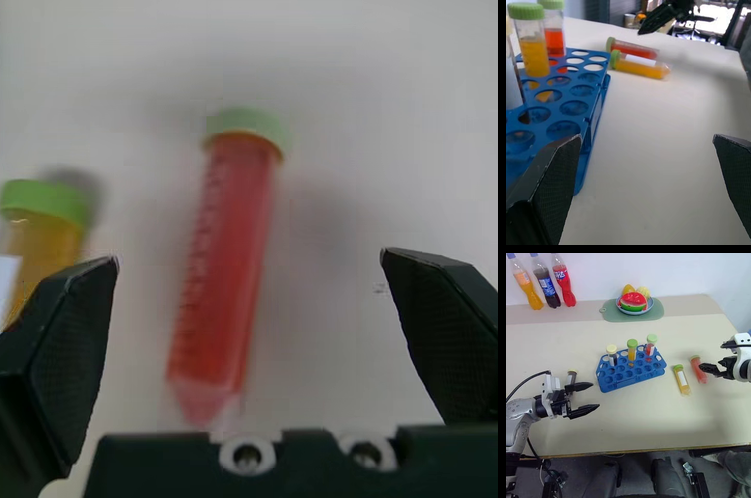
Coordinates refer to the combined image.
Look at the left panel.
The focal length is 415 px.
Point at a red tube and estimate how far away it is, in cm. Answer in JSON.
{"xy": [225, 274], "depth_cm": 14.6}
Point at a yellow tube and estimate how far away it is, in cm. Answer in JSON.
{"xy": [31, 244], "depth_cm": 16.1}
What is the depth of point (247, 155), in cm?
15.8
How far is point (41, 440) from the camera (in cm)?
6.6
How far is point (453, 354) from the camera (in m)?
0.07
